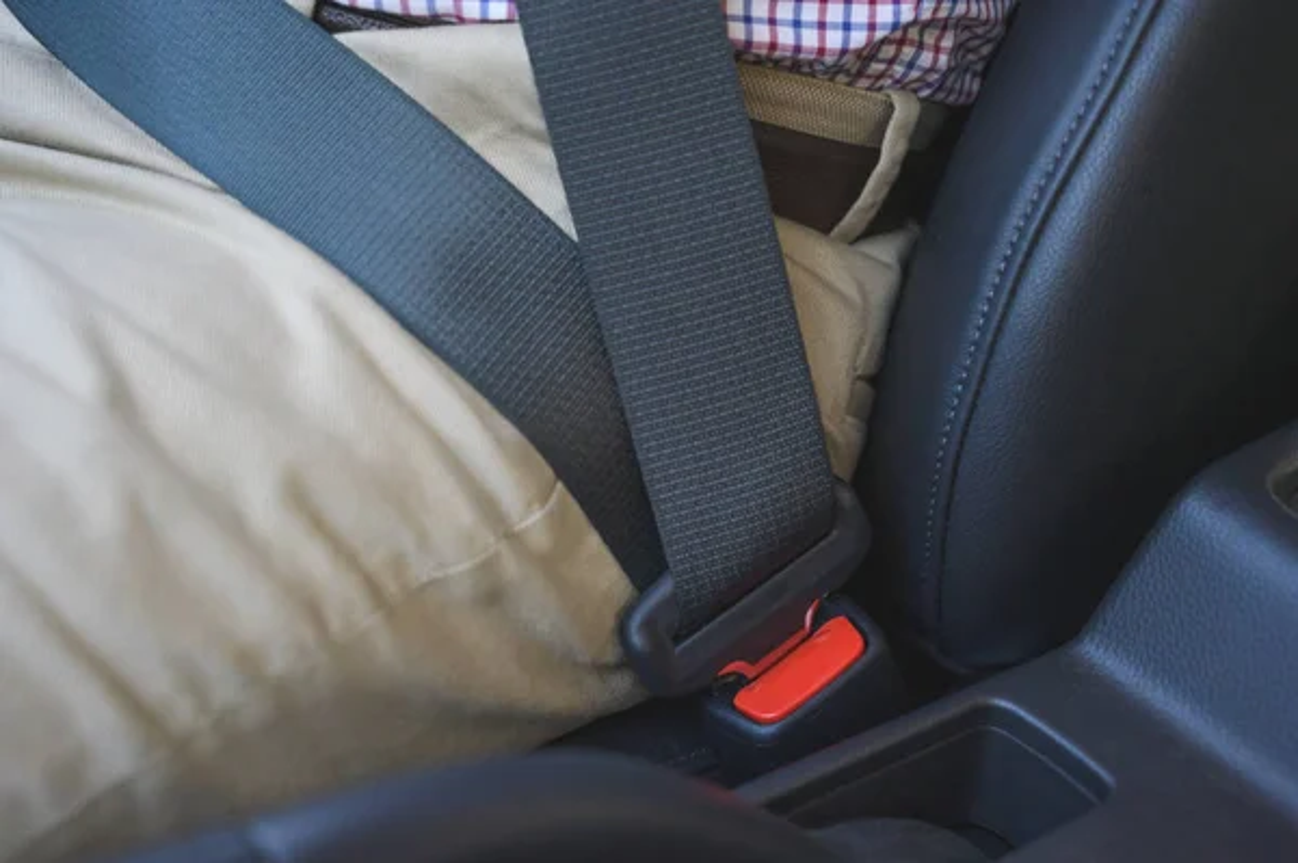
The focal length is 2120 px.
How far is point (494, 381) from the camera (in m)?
0.459
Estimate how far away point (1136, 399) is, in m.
0.489
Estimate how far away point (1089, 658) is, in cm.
48.4
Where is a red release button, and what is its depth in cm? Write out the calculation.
Position in the image: (801, 673)
Edges: (745, 714), (857, 632)
Size in the image = √((857 − 745)² + (714 − 632)²) = 139 px
True size ≈ 3.3 cm
Depth = focal length × true size ÷ size in the image = 2120 × 3.3 ÷ 139 = 50.3 cm
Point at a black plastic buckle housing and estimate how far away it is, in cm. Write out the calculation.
Position in the image: (743, 615)
Edges: (637, 673), (868, 537)
Size in the image = √((868 − 637)² + (673 − 537)²) = 268 px
True size ≈ 6.2 cm
Depth = focal length × true size ÷ size in the image = 2120 × 6.2 ÷ 268 = 49.0 cm
